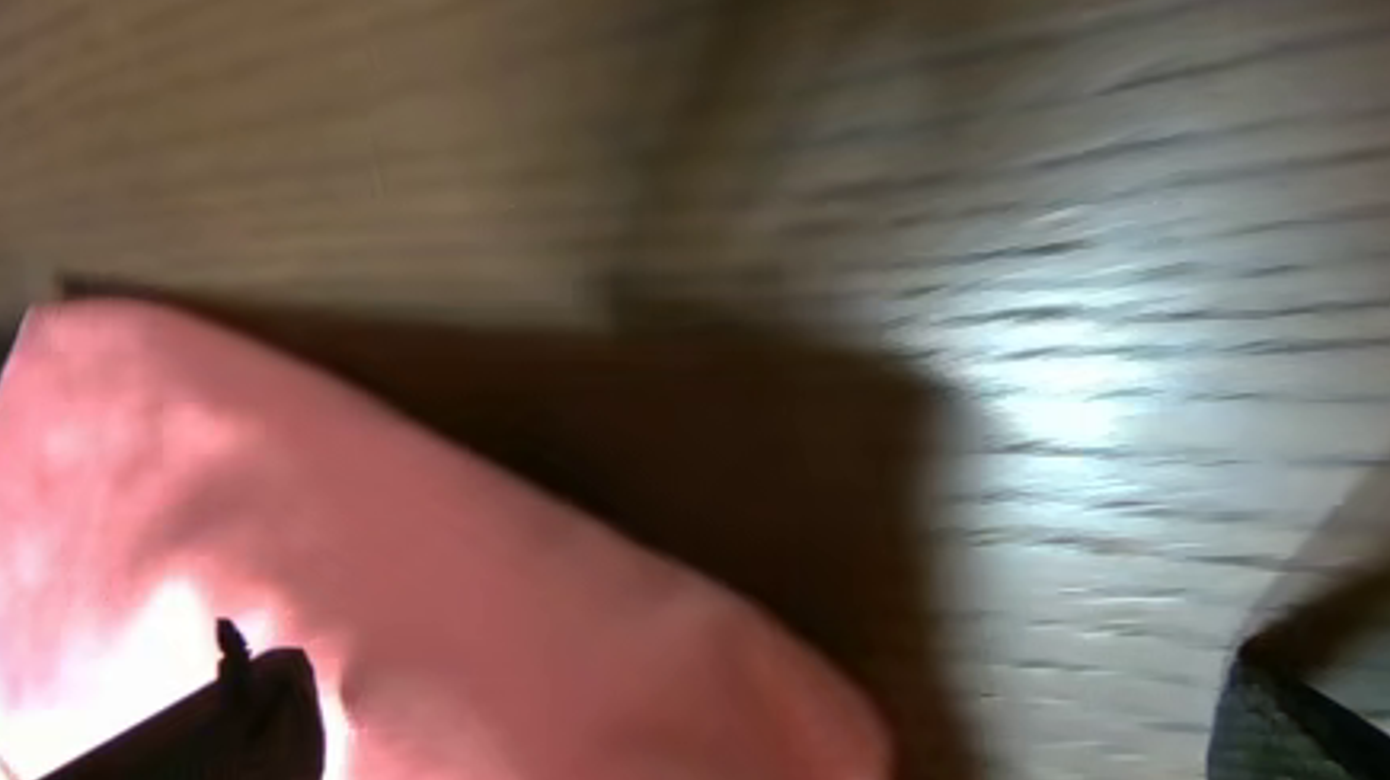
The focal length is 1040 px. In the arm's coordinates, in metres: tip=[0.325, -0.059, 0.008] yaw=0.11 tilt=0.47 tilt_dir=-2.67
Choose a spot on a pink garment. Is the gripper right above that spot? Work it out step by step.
Pink garment: at (608, 762)
Where the gripper would land: (848, 595)
Offset right in the picture ~ -0.015 m
Offset up in the picture ~ -0.008 m
Picture right, in the arm's axes = (cos(yaw), sin(yaw)) = (cos(0.11), sin(0.11)) = (0.994, 0.110)
Picture up, in the arm's axes = (-sin(yaw), cos(yaw)) = (-0.110, 0.994)
Move = offset right * picture right + offset up * picture up = -0.015 * (0.994, 0.110) + (-0.008) * (-0.110, 0.994) = (-0.014, -0.010) m
Target = tip + move = (0.325, -0.059) + (-0.014, -0.010) = (0.311, -0.069) m
Length of the move = sqrt((-0.014)**2 + (-0.010)**2) = 0.017 m
Lined up (within 0.02 m)? 0.017 < 0.02, so yes
